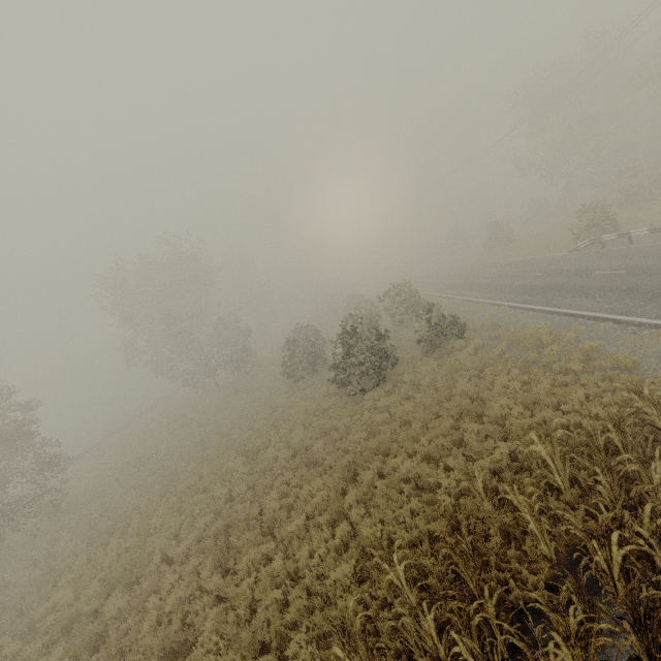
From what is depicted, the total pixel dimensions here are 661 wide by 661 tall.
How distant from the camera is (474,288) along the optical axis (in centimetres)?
2627

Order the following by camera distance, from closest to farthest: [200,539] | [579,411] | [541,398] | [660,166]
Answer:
[579,411] → [541,398] → [200,539] → [660,166]

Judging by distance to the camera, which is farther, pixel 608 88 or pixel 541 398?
pixel 608 88

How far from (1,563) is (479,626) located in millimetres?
24990

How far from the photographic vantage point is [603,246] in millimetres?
21016

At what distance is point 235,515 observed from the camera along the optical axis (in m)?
11.7

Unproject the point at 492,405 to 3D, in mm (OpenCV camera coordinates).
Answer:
(5227, 2421, 10688)

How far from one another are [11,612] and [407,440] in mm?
16558

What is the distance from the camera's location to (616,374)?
9.48 meters

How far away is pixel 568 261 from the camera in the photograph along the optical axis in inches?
830

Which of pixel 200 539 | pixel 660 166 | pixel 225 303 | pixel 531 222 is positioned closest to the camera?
pixel 200 539

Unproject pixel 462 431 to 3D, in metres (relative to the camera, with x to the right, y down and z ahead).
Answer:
(4.16, 3.18, 10.45)

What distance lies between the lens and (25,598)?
1330 centimetres

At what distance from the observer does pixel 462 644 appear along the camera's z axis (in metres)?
4.58

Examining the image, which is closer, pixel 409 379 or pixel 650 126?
pixel 409 379

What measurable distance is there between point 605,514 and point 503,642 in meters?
2.56

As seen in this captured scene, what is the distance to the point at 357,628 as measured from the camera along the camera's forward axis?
505 centimetres

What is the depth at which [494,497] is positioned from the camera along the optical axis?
7.30m

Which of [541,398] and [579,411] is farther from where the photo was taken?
[541,398]

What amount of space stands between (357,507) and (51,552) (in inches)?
713
